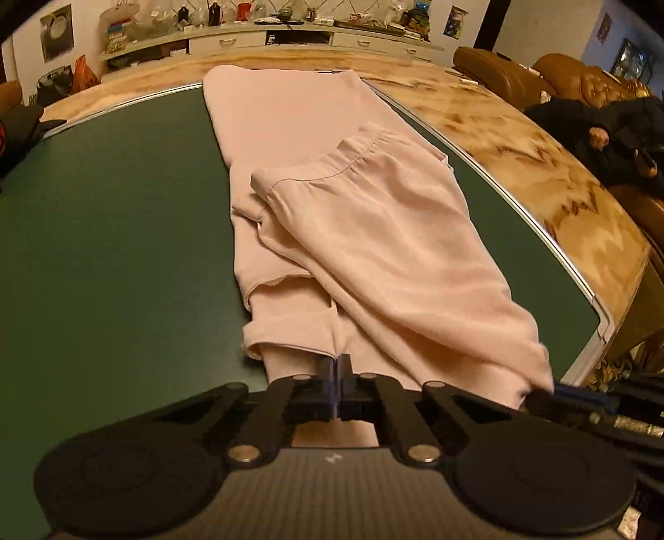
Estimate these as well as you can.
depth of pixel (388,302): 16.3 cm
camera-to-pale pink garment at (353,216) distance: 19.8 cm
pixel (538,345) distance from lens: 15.0 cm
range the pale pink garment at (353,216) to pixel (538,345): 14.3 cm
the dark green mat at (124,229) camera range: 19.0 cm
